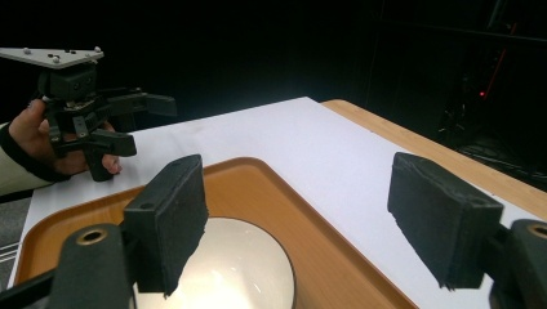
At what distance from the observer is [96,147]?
0.275m

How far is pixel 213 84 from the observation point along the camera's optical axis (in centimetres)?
106.1

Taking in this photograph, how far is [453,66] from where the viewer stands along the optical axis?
4.351ft

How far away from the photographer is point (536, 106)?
54.14 inches

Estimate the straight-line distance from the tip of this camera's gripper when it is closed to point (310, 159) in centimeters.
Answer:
30.9

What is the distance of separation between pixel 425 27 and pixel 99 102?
1.224 metres

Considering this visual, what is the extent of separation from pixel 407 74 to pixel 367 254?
4.465 ft

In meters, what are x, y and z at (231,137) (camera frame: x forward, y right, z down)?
(0.474, -0.070, -0.029)

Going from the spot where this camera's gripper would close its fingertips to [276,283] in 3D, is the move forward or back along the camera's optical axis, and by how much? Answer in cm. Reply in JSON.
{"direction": "forward", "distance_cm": 6.7}

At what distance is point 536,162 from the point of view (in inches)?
55.22

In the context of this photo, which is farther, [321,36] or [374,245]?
[321,36]

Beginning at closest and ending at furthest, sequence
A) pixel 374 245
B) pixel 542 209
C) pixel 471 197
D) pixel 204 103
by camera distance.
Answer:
pixel 471 197 → pixel 374 245 → pixel 542 209 → pixel 204 103

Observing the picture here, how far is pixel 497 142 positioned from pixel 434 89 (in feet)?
2.139

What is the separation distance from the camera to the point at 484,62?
163.6cm

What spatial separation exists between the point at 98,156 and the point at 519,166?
1.907 meters

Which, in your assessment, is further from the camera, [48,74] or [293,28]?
[293,28]

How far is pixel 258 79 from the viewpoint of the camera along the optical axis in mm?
1168

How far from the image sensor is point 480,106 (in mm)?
1711

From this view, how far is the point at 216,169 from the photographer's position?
38.0cm

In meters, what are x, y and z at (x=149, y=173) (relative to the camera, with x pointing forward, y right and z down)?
(0.384, -0.170, 0.026)

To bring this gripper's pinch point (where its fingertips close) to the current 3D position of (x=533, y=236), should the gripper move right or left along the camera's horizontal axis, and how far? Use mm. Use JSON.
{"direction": "right", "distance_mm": 43}

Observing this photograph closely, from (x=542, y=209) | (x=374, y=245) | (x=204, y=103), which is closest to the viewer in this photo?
(x=374, y=245)

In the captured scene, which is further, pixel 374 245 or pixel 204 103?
pixel 204 103

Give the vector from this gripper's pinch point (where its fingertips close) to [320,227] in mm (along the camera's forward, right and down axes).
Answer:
(179, 41, 69)

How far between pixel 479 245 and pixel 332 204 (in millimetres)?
272

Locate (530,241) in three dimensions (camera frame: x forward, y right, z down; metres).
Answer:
(0.055, 0.050, 0.017)

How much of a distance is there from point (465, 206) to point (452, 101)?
1.877 meters
